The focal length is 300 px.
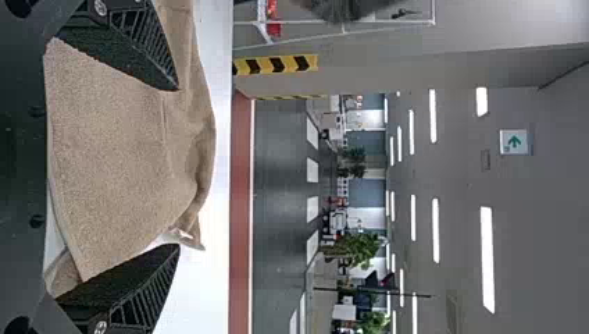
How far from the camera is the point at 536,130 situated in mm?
2785

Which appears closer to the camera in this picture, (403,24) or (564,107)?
(403,24)

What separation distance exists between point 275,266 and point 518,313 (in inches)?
110.83

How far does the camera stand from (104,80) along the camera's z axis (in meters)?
0.33

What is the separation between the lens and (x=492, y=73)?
2338 mm

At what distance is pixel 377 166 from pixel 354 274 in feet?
12.24

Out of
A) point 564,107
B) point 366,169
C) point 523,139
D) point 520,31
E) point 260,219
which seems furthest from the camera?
point 366,169

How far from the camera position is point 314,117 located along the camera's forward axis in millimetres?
7771

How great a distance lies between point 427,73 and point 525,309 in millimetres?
2563

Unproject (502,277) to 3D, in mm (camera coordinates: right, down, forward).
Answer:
(2329, 1282, 3427)

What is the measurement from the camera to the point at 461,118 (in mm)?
4759

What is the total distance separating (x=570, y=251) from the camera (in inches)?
93.84

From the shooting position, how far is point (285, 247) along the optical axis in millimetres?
4747

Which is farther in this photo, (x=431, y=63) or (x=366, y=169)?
(x=366, y=169)

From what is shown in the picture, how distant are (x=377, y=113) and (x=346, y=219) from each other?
3.82m

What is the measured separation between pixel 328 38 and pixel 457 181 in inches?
152.25

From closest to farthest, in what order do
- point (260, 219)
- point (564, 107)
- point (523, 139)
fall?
1. point (564, 107)
2. point (523, 139)
3. point (260, 219)

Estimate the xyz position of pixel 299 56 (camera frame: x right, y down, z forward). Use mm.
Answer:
(2, -813, 2244)

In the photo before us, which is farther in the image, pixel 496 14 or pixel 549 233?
pixel 549 233

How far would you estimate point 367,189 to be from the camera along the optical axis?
10.55m

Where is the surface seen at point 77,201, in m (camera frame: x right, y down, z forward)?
(-0.221, 0.035, 0.298)

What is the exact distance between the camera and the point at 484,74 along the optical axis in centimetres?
238.1

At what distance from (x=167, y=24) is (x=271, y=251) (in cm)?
378.0
